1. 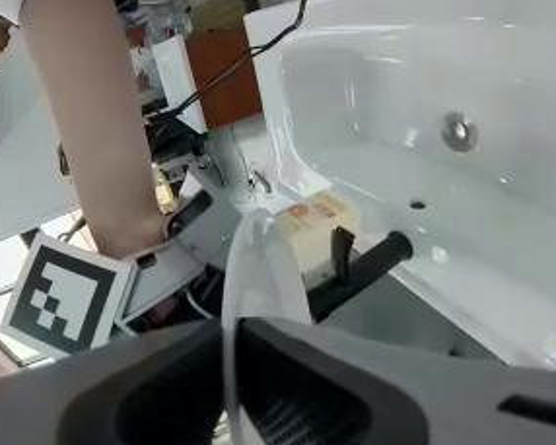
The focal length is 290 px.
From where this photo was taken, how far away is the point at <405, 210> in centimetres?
41.6 cm
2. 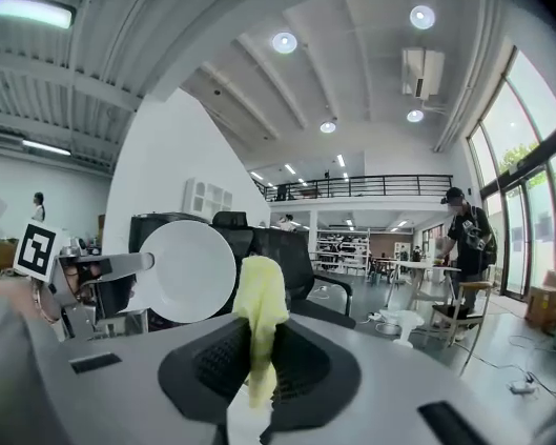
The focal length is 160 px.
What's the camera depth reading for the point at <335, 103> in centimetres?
475.0 cm
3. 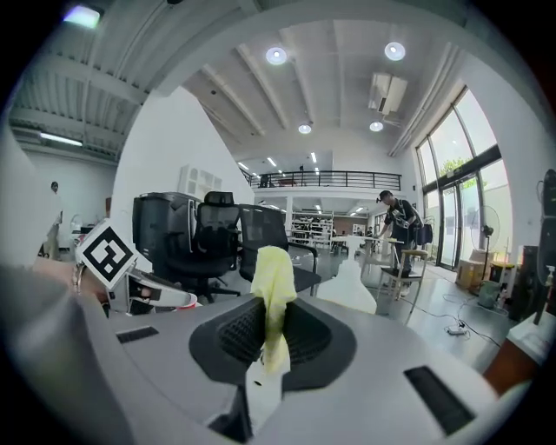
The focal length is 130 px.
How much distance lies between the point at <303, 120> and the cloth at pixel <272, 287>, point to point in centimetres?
721.7 cm
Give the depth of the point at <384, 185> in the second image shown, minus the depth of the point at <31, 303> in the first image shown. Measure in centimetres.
486.1 cm
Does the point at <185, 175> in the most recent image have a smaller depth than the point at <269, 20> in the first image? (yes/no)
no
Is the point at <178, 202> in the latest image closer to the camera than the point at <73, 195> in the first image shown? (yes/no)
yes
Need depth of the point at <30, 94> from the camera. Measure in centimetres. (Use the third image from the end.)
233.4 cm
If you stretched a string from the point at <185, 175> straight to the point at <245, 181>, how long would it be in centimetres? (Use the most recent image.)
224.9 cm
